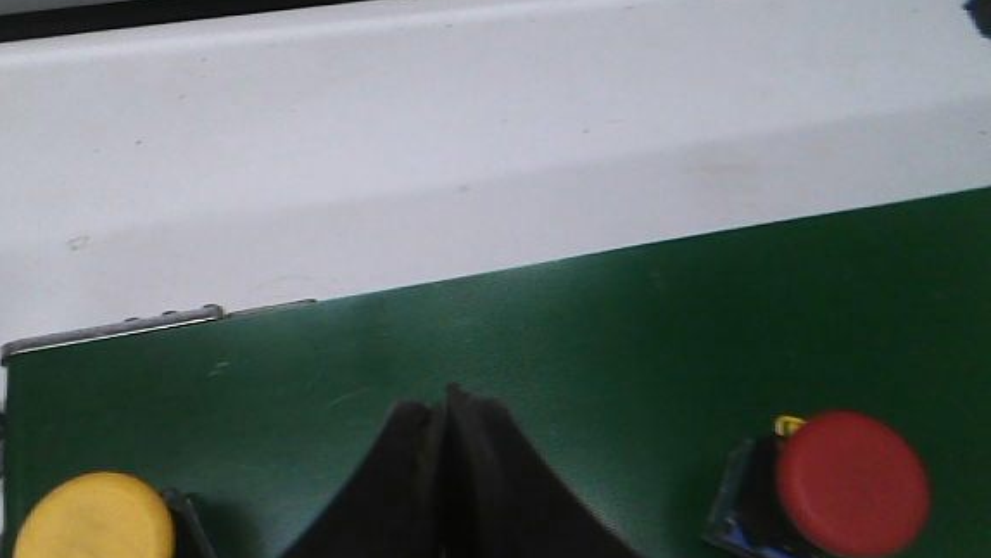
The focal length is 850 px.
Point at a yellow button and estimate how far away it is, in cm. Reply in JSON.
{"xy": [95, 541], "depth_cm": 22.3}
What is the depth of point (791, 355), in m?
0.307
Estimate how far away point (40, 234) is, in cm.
39.0
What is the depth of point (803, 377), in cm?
30.4
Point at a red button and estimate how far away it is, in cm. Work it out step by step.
Location: (850, 479)
Opposite edges: (804, 535), (902, 438)
Size in pixels = sqrt((902 - 804)^2 + (535 - 438)^2) = 138 px
Physical size ≈ 3.9 cm
Depth = focal length * physical size / size in pixels = 850 * 3.9 / 138 = 24.0 cm
